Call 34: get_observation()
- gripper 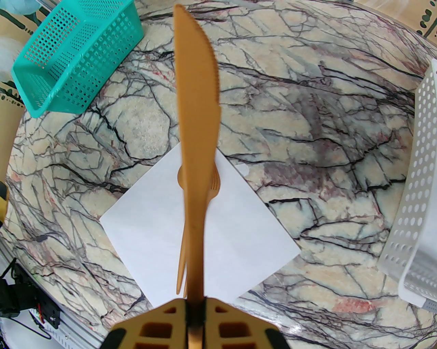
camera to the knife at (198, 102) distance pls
~6.6 centimetres
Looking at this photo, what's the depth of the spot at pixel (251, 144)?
~26.7 centimetres
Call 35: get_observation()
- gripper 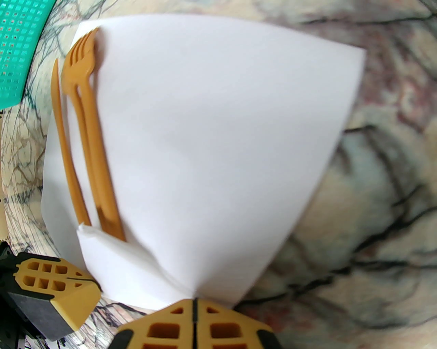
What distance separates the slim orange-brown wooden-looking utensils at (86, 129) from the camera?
~11.8 centimetres
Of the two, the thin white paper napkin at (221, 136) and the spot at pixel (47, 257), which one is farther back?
The spot at pixel (47, 257)
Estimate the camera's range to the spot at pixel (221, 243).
~8.4 centimetres
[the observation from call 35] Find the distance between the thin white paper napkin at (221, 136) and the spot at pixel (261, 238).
~3.8 centimetres
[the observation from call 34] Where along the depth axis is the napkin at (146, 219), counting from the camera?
~29.5 centimetres
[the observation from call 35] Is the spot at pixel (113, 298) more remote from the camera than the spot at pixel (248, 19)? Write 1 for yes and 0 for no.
1
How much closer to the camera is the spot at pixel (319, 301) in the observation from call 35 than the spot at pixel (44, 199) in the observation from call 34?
31.3 centimetres
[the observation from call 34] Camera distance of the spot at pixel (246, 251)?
~24.9 centimetres
